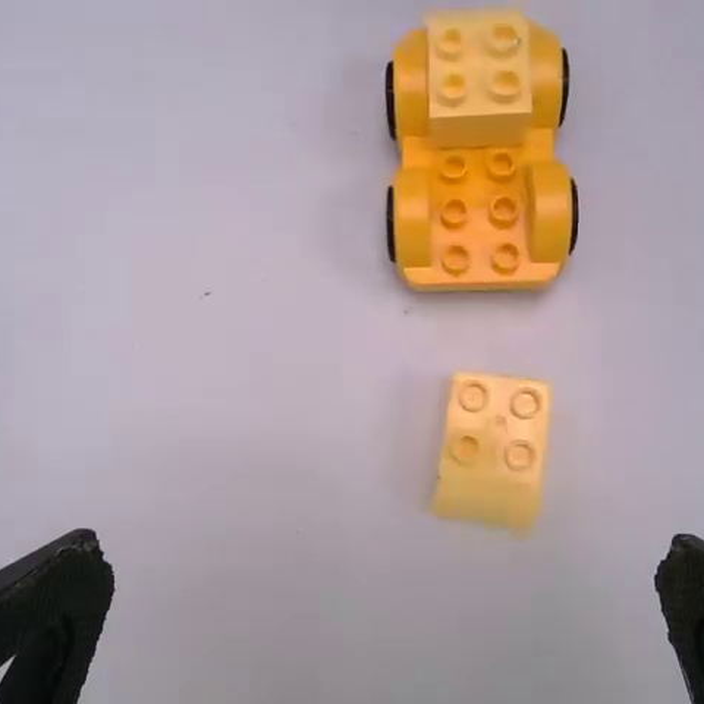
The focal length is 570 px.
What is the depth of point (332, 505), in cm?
19.7
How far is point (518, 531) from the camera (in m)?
0.188
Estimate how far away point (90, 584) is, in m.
0.089
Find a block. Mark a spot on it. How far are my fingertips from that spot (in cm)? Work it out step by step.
Where the fingertips would meet: pixel (382, 565), depth ≈ 9.5 cm
Block: pixel (492, 461), depth ≈ 17.4 cm
Forward = object depth - fingertip depth = 17.4 - 9.5 = 7.9 cm
Right of the fingertips ≈ 3.4 cm
Down from the fingertips ≈ -0.3 cm
Distance = √(forward² + right² + down²) = √(7.9² + 3.4² + (-0.3)²) = 8.6 cm
